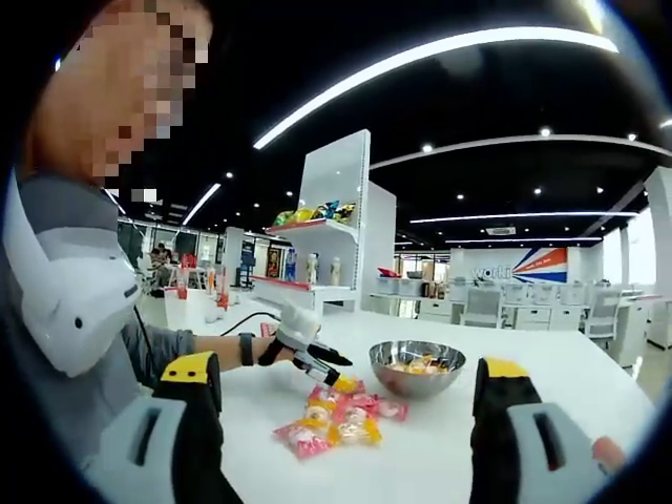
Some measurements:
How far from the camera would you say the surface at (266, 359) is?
I'd say 14.0 in.
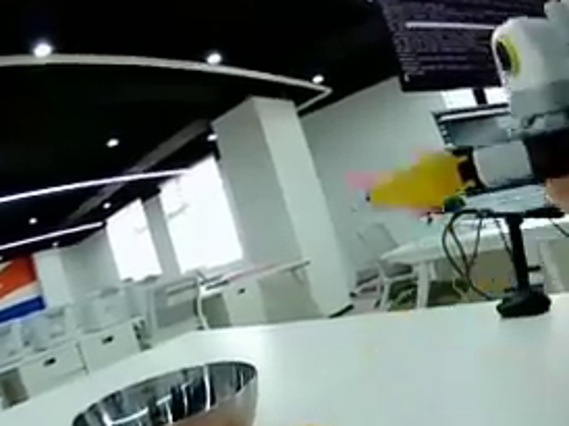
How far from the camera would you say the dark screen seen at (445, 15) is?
I'd say 35.5 in.
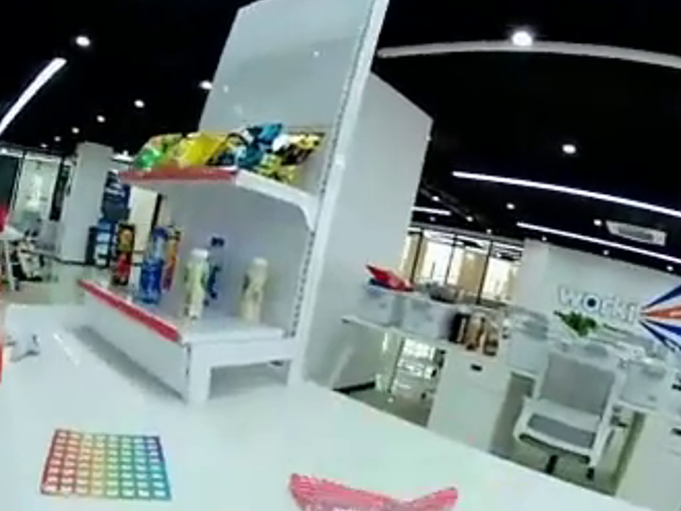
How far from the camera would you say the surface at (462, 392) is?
I'd say 89.3 in.
